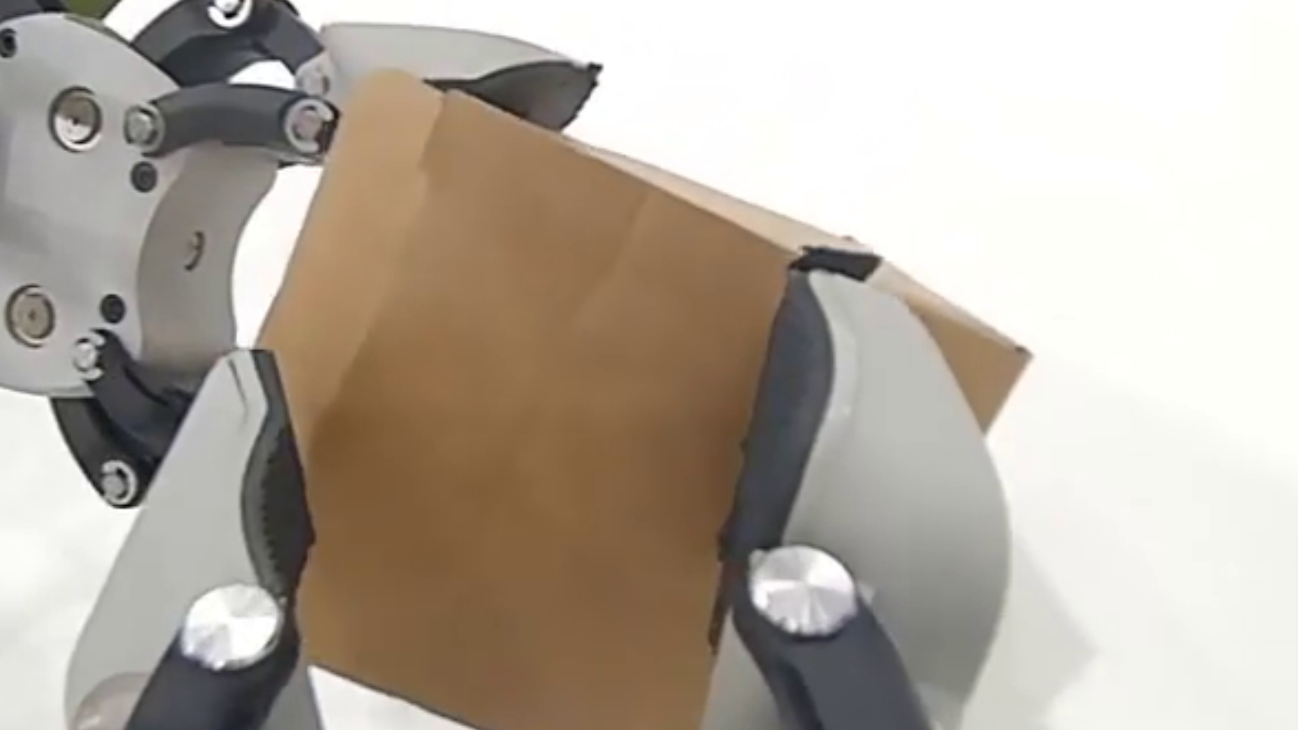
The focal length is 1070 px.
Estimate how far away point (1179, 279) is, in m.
0.233
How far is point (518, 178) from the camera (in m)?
0.128
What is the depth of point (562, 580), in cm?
13.9
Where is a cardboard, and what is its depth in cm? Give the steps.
Position in the image: (516, 332)
Edge pixels: (419, 704), (622, 159)
Apparent size = sqrt((622 - 419)^2 + (704 - 159)^2) = 582 px
Physical size: about 7.7 cm
Depth = focal length * physical size / apparent size = 1070 * 7.7 / 582 = 14.2 cm
